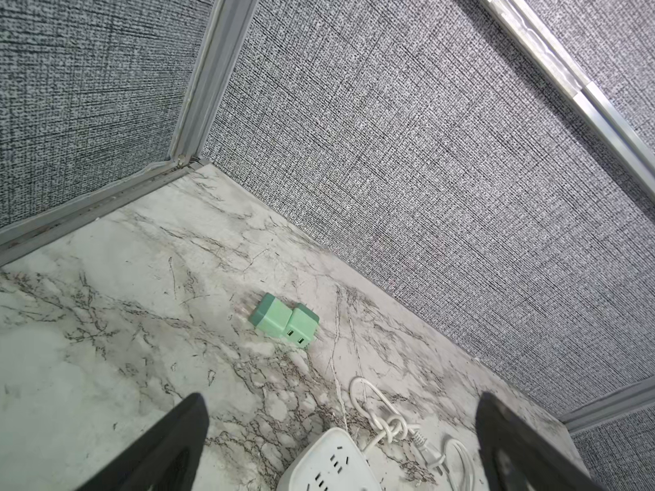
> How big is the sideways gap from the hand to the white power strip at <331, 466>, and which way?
About 0.5 centimeters to the left, I think.
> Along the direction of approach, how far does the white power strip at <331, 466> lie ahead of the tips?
8.9 centimeters or so.
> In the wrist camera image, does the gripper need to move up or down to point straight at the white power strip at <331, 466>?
Direction: down.
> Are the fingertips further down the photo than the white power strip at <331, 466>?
No.
